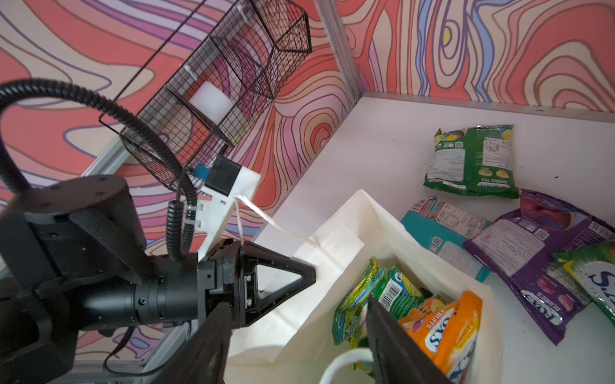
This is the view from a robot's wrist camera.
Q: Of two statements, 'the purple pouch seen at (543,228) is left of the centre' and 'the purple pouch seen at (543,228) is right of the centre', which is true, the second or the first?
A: the second
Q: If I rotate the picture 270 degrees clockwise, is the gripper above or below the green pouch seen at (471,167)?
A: below
